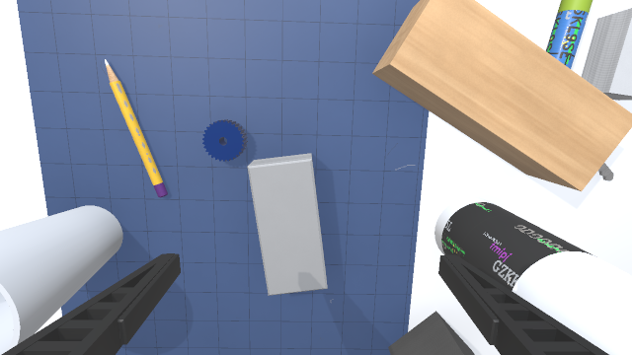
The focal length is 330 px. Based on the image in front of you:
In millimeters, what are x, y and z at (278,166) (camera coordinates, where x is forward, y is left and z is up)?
(228, 25, 8)

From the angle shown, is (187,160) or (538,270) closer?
(538,270)

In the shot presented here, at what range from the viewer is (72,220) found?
22.8 centimetres

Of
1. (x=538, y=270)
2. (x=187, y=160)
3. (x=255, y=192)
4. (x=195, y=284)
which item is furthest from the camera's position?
(x=195, y=284)

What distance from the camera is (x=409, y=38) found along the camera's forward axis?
0.192 metres

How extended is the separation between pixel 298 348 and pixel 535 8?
33.0cm

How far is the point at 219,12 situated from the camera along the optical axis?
23.7cm

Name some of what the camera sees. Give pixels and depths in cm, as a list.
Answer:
- block (288, 223): 23.7 cm
- gear (218, 142): 24.1 cm
- cup (50, 266): 18.7 cm
- pen (136, 132): 24.6 cm
- bottle (542, 270): 16.3 cm
- battery (568, 30): 22.9 cm

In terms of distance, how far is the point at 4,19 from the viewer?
0.771 ft

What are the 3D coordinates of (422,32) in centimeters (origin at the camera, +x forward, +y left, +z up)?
(19.1, -6.1, 8.4)

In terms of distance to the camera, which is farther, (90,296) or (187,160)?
(90,296)

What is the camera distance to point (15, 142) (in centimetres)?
25.3

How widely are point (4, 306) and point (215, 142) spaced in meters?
0.164

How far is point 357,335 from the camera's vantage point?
29.4cm

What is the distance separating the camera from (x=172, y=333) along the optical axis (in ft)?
0.948

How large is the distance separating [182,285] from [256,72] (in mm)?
185

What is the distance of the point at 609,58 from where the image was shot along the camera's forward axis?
0.754ft

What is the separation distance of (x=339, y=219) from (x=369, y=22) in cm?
15.1
